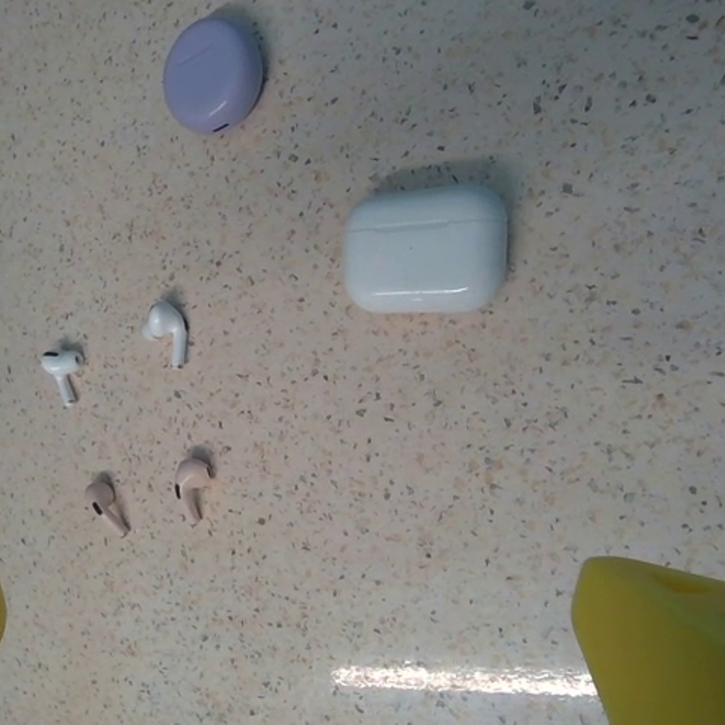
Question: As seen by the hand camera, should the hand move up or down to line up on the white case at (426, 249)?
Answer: Up.

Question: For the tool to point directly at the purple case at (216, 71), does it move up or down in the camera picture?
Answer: Move the hand up.

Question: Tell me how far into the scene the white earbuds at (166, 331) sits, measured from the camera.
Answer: It's roughly 28.4 cm from the lens.

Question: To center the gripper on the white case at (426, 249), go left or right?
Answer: Right, that's it.

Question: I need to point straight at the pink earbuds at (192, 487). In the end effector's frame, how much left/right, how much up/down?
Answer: To center the pink earbuds at (192, 487) on the tool axis, the gripper moves 4.2 cm to the left and 10.1 cm down.

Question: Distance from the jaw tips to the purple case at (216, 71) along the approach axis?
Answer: Looks like 21.5 cm.

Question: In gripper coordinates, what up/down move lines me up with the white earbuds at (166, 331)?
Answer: The up/down move of the end effector in its own frame that lines it up with the white earbuds at (166, 331) is 3.8 cm down.

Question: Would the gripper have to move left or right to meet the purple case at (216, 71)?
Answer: It's left for the purple case at (216, 71).

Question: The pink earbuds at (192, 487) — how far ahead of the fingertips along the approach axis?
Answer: Around 15.7 cm to go.

